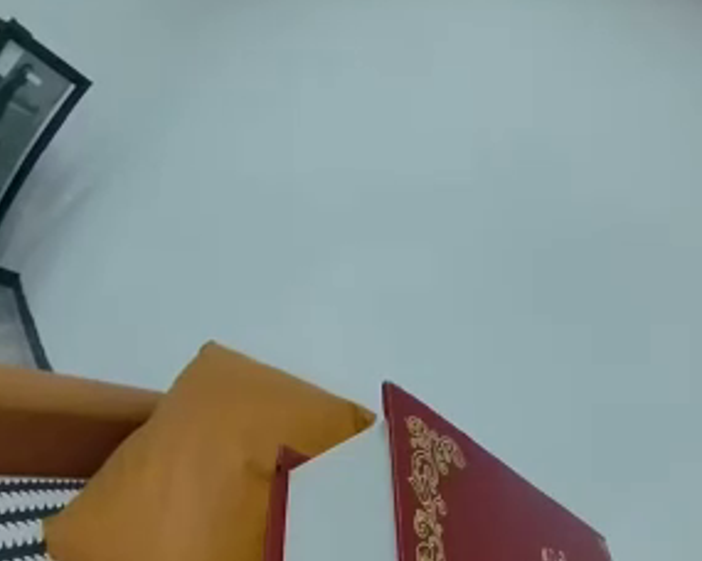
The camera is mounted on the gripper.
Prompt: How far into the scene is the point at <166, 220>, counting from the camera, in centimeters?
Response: About 118.1 cm.

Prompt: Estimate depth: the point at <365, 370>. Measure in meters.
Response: About 0.729 m.

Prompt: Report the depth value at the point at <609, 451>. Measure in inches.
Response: About 19.5 in.

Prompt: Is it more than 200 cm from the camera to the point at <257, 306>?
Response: No.

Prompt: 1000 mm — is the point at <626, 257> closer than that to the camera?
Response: Yes.

